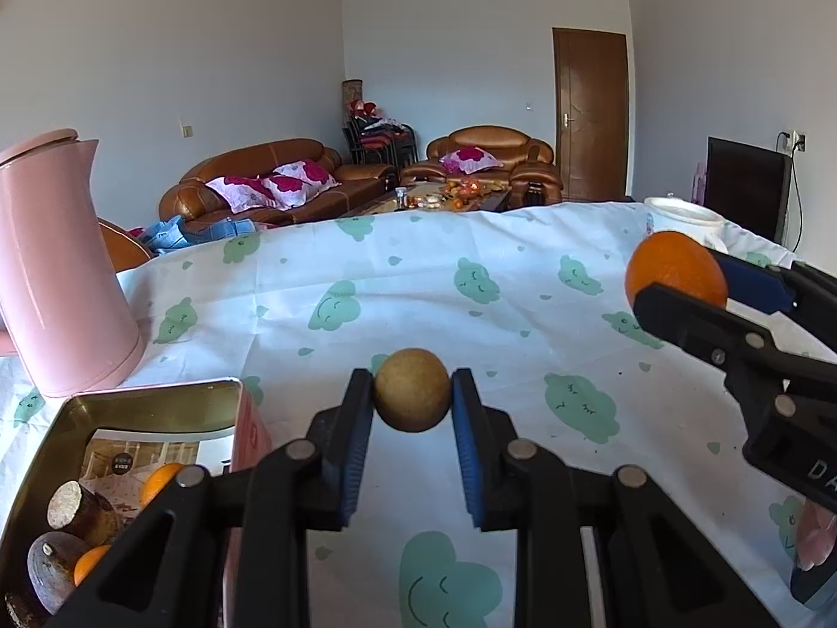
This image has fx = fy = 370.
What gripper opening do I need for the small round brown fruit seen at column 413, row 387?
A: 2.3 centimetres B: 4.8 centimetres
A
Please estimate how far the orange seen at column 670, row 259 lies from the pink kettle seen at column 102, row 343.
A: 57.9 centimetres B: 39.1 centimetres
B
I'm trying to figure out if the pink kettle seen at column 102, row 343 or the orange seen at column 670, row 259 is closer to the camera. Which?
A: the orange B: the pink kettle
A
